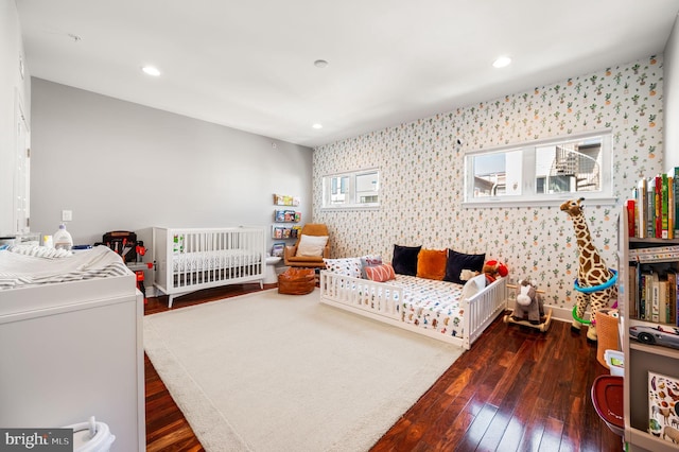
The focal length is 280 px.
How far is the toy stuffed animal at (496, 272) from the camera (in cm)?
309.0
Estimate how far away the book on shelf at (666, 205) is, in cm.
118.8
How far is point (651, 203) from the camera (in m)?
1.234
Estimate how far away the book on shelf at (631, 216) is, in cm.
132.7
